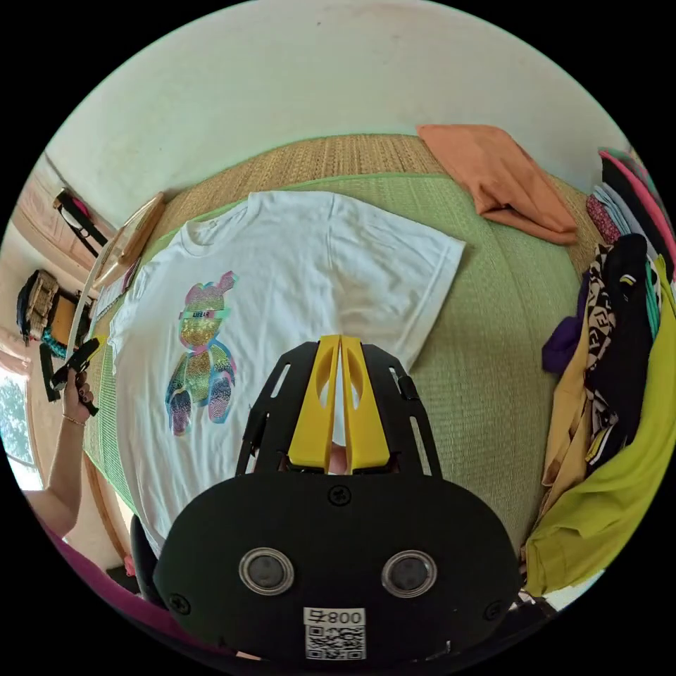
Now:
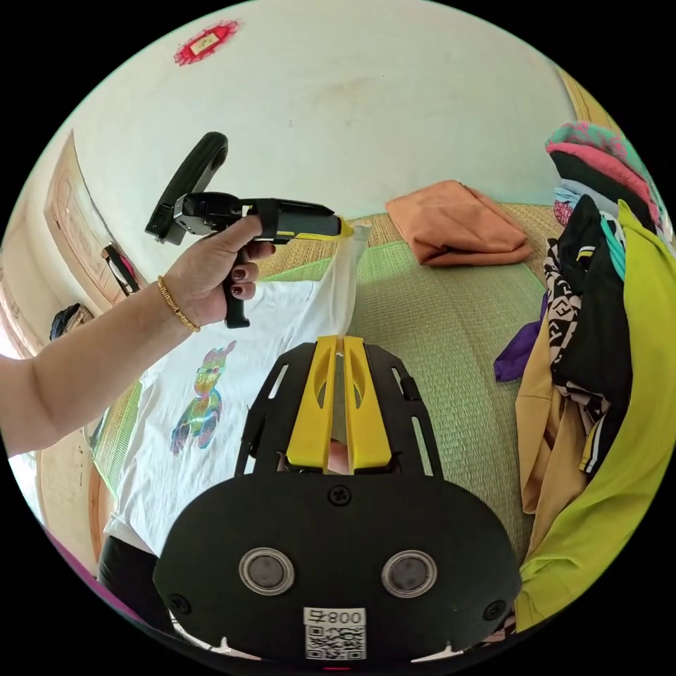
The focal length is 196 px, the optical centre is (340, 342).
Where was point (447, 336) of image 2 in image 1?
[507, 308]
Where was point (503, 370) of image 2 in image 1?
[549, 359]
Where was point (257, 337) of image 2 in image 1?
[264, 267]
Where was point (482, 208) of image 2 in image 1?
[534, 174]
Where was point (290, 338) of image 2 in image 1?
[319, 276]
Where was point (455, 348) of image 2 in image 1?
[513, 324]
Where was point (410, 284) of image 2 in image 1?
[467, 233]
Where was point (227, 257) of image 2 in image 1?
moved
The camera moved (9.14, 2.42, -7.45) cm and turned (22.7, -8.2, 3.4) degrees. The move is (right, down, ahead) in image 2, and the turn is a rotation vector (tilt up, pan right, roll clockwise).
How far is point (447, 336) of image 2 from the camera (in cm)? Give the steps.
In image 1: (507, 308)
Lens distortion: too large to triangulate
Depth ~ 24.0 cm
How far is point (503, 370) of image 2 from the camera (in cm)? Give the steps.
In image 1: (549, 359)
Lens distortion: too large to triangulate
Depth ~ 17.9 cm
